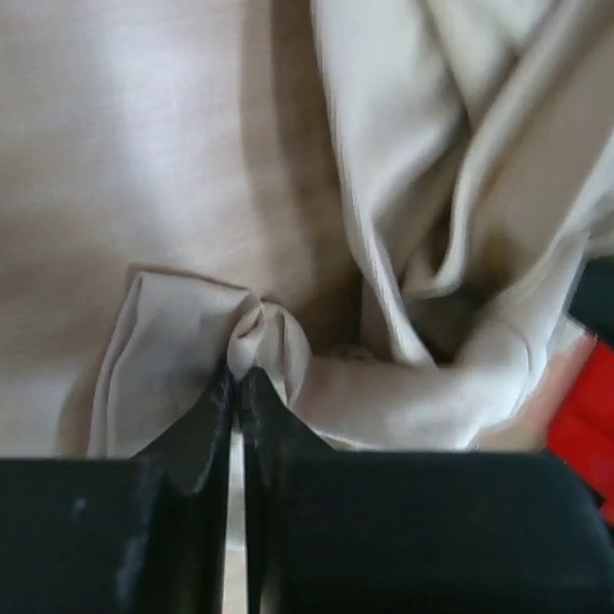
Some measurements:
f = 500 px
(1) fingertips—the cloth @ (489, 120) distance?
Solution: 0.099 m
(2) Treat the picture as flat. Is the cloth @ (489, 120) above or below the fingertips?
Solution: above
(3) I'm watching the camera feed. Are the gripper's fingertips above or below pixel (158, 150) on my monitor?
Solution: below
